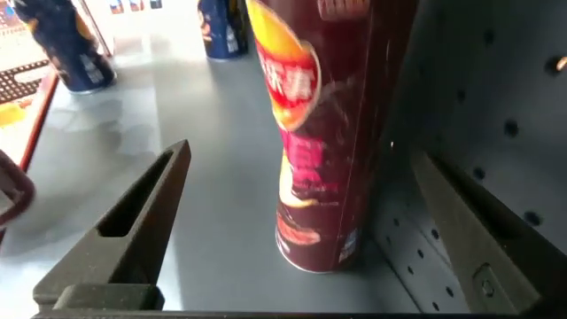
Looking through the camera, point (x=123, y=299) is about 6.1cm away.
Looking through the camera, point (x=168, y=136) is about 34.4cm away.
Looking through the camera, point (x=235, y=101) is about 39.0cm away.
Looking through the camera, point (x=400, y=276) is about 22.2cm away.
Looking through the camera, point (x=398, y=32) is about 9.9cm away.
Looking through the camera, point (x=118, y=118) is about 37.4cm away.
